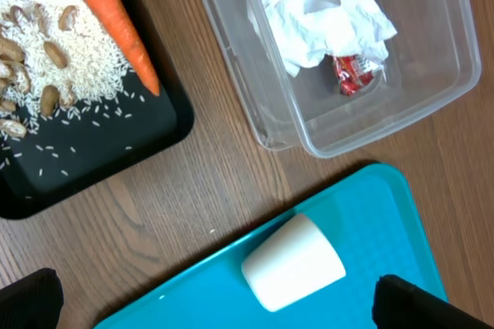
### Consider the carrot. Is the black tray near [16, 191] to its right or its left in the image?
left

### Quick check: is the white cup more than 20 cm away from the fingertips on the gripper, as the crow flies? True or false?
True

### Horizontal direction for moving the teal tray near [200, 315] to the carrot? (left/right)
left

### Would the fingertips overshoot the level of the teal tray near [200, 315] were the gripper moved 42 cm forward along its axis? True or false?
True

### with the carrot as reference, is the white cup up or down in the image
down

